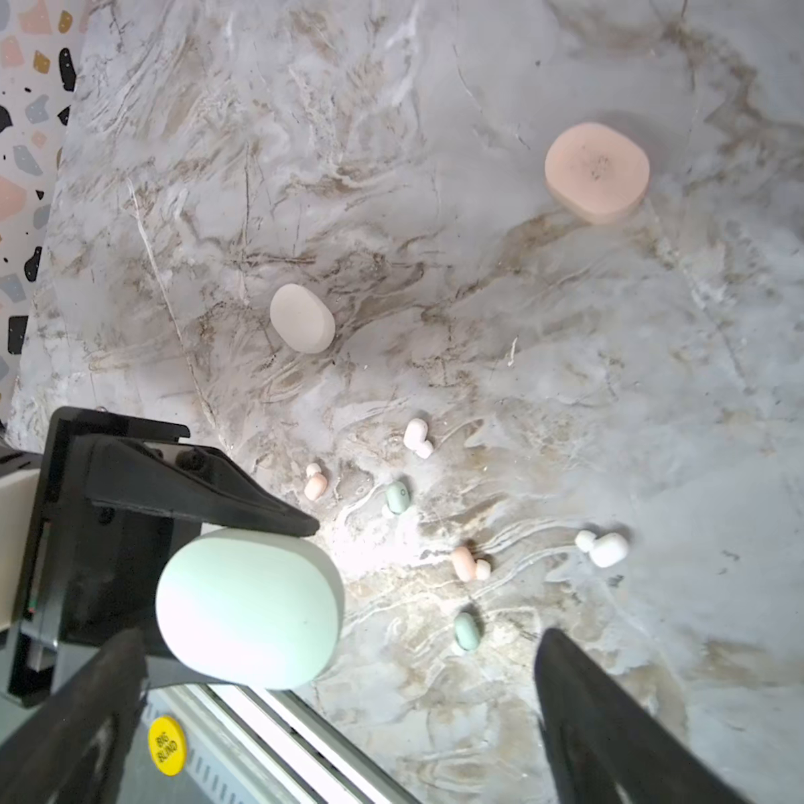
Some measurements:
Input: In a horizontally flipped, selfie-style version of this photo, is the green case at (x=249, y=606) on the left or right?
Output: right
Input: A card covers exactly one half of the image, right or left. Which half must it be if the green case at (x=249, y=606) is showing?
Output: right
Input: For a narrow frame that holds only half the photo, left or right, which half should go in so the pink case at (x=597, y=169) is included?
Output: right
